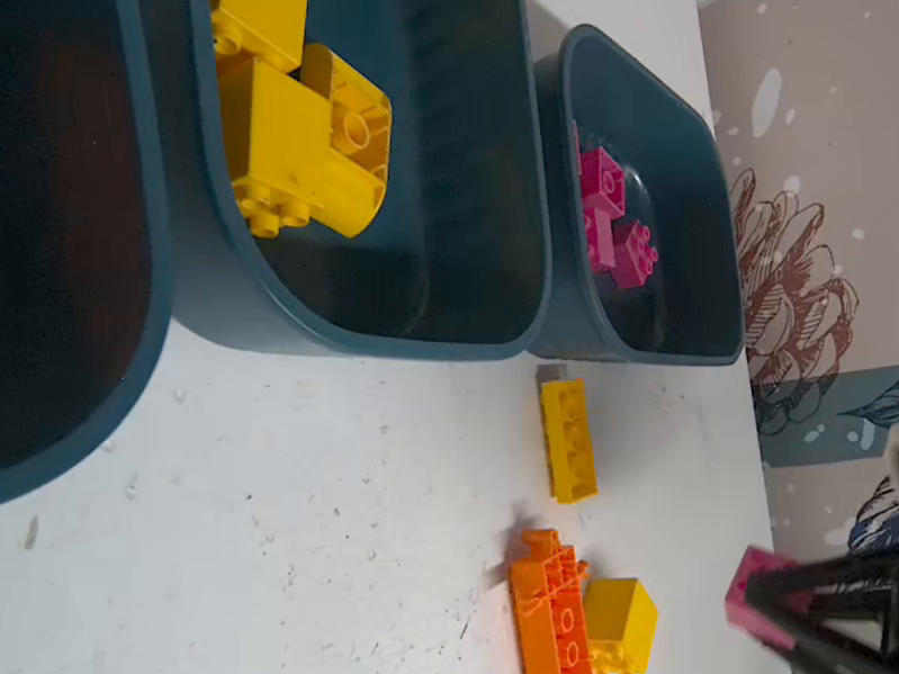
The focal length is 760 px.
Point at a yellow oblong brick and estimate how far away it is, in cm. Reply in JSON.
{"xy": [566, 440], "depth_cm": 42.3}
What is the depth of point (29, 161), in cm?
18.9
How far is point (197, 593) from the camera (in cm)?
23.9
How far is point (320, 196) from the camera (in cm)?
26.0
